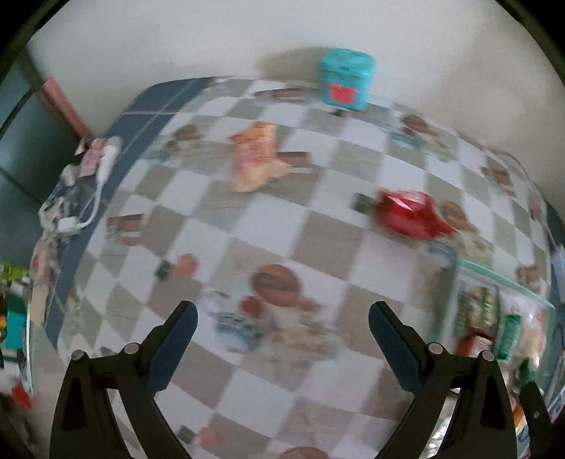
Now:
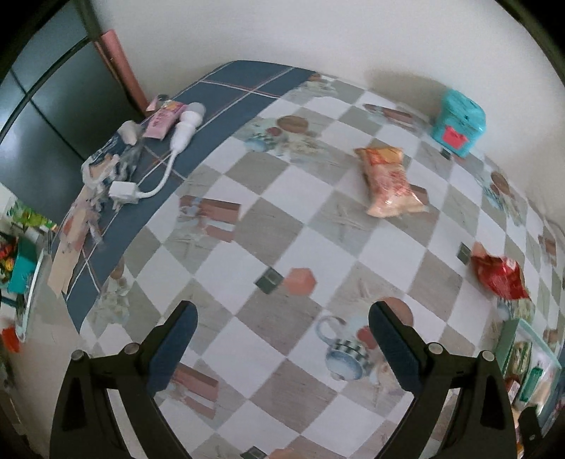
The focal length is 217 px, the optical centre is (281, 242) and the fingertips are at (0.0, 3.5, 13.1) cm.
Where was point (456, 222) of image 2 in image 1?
[348, 175]
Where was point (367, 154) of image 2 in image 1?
[234, 139]
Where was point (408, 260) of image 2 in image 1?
[287, 224]
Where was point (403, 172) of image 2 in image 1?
[266, 143]
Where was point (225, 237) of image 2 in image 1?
[134, 243]
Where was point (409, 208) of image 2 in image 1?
[274, 174]
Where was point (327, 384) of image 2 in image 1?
[224, 358]
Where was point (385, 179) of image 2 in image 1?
[245, 155]
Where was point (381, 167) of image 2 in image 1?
[244, 146]
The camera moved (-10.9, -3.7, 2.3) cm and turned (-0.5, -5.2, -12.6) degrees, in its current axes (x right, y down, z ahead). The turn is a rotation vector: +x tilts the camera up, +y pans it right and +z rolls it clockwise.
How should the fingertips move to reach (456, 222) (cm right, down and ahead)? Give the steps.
Match in image 1: (348, 175)
Lens distortion: too large to triangulate
Estimated depth ~ 21.8 cm
Right of the camera ~ 23.1 cm
Down from the camera ~ -2.7 cm
From the fingertips = (right, down, depth) - fingertips = (23.1, -2.7, 21.8) - (0.0, 3.5, 13.1) = (23.1, -6.2, 8.7) cm
If I closed now, would that point be between the fingertips? no
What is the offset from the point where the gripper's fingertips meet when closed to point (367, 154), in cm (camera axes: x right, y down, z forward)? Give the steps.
Match in image 1: (234, 139)
Lens distortion: too large to triangulate
Estimated depth ~ 23.3 cm
Right of the camera ~ 10.3 cm
Down from the camera ~ -10.7 cm
From the fingertips = (right, down, depth) - fingertips = (10.3, -10.7, 23.3) - (0.0, 3.5, 13.1) = (10.3, -14.2, 10.2) cm
If I closed now, would that point be between the fingertips? no
